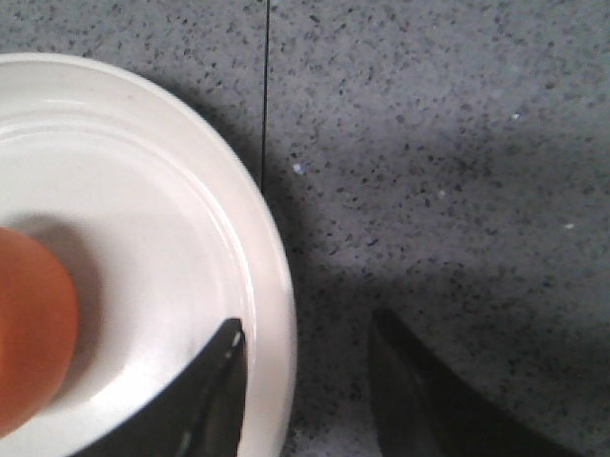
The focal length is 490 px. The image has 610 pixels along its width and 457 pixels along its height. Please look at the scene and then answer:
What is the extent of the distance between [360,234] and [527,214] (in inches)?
2.40

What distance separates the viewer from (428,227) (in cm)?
18.2

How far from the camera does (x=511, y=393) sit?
17.1 cm

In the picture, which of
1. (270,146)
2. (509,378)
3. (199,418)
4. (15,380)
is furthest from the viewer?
(270,146)

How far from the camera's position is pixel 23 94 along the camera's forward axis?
0.19 m

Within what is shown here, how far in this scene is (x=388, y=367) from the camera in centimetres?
9.3

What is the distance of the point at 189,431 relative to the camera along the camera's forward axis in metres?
0.07

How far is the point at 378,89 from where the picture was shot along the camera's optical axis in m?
0.19

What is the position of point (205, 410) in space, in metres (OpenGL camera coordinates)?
(-0.015, -0.028, -0.076)

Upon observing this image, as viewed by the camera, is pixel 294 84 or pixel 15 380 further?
pixel 294 84

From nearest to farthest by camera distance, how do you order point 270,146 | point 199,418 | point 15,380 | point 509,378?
point 199,418
point 15,380
point 509,378
point 270,146

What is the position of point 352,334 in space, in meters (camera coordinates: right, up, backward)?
(0.017, -0.039, -0.179)

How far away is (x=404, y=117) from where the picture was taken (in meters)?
0.19

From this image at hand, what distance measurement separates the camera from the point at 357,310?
0.18 m

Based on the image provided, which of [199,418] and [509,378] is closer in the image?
[199,418]

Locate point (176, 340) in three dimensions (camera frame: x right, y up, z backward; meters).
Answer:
(-0.048, -0.042, -0.184)

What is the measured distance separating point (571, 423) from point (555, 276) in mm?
50

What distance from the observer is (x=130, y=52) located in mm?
204

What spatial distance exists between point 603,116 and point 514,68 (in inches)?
1.45

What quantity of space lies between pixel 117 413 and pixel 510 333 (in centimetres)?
14.5

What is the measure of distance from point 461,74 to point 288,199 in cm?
8.3

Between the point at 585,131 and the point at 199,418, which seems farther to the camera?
the point at 585,131

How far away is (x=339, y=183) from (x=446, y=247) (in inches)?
1.82
